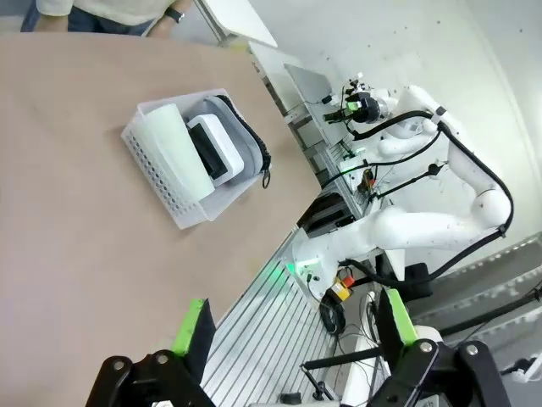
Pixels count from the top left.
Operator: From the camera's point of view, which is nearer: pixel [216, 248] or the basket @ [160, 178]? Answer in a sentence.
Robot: Between the basket @ [160, 178] and pixel [216, 248], the nearer to the camera turns out to be the basket @ [160, 178].
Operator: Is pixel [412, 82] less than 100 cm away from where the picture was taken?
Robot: no
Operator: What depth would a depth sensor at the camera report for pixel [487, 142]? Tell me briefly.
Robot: From the lens, pixel [487, 142] is about 286.2 cm away.
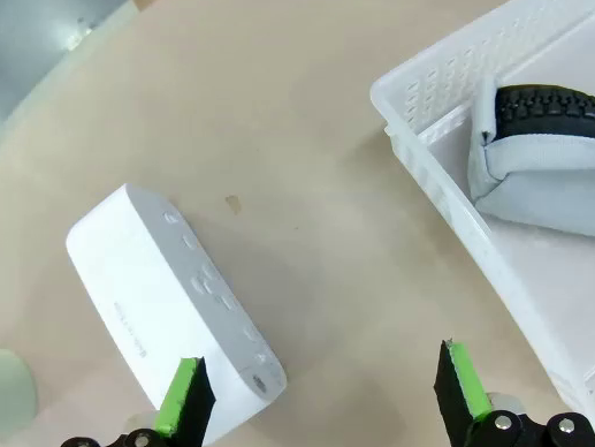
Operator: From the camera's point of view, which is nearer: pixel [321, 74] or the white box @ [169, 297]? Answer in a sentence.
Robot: Between the white box @ [169, 297] and pixel [321, 74], the nearer to the camera turns out to be the white box @ [169, 297].
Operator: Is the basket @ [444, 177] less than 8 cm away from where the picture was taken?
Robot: no
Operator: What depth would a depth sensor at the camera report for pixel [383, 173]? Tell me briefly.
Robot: From the lens, pixel [383, 173] is about 24.6 cm away.
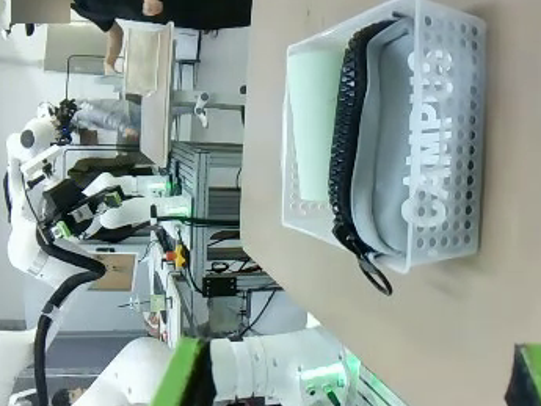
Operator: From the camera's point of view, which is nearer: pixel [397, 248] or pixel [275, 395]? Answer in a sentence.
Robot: Between pixel [275, 395] and pixel [397, 248], the nearer to the camera turns out to be pixel [397, 248].
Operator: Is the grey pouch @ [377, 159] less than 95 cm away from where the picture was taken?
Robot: yes
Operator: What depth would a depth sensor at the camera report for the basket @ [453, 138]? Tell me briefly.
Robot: From the lens, the basket @ [453, 138] is about 40.9 cm away.
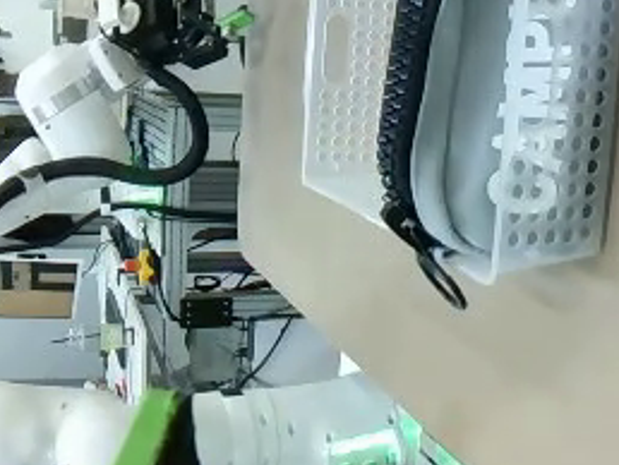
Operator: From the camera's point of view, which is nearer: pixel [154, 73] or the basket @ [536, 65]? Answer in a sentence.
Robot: Between the basket @ [536, 65] and pixel [154, 73], the nearer to the camera turns out to be the basket @ [536, 65].
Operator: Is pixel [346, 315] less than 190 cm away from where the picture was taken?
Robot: yes
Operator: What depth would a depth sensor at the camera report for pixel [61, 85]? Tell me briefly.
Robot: From the lens, pixel [61, 85] is about 102.7 cm away.
